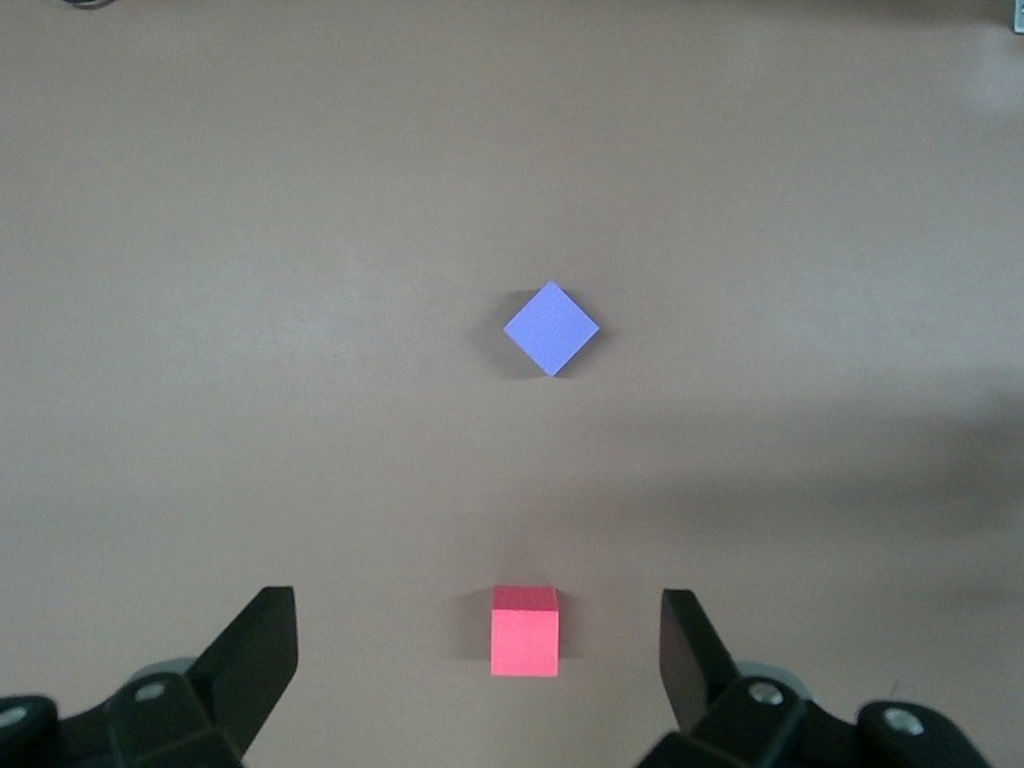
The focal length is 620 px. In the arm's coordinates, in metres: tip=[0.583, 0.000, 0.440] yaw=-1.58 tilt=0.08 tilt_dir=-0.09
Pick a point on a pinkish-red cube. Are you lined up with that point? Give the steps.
Pinkish-red cube: pixel (524, 612)
Going straight down, the gripper lands at: (504, 451)
Offset right in the image: about 0.015 m
Offset up in the image: about -0.139 m
Image right, in the arm's axes = (cos(yaw), sin(yaw)) = (cos(-1.58), sin(-1.58)) = (-0.009, -1.000)
Image up, in the arm's axes = (-sin(yaw), cos(yaw)) = (1.000, -0.009)
Move = offset right * image right + offset up * image up = 0.015 * (-0.009, -1.000) + (-0.139) * (1.000, -0.009) = (-0.139, -0.014) m
Target = tip + move = (0.583, 0.000) + (-0.139, -0.014) = (0.444, -0.014) m
Distance to move = sqrt((-0.139)^2 + (-0.014)^2) = 0.140 m
Lined up (within 0.02 m)? 0.140 >= 0.02, so no
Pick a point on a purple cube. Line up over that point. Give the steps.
Purple cube: pixel (549, 328)
Going straight down, the gripper lands at: (504, 451)
Offset right in the image: about 0.042 m
Offset up in the image: about 0.113 m
Image right, in the arm's axes = (cos(yaw), sin(yaw)) = (cos(-1.58), sin(-1.58)) = (-0.009, -1.000)
Image up, in the arm's axes = (-sin(yaw), cos(yaw)) = (1.000, -0.009)
Move = offset right * image right + offset up * image up = 0.042 * (-0.009, -1.000) + 0.113 * (1.000, -0.009) = (0.113, -0.043) m
Target = tip + move = (0.583, 0.000) + (0.113, -0.043) = (0.696, -0.043) m
Distance to move = sqrt(0.113^2 + (-0.043)^2) = 0.121 m
Lined up before the move (within 0.02 m)? 0.121 >= 0.02, so no
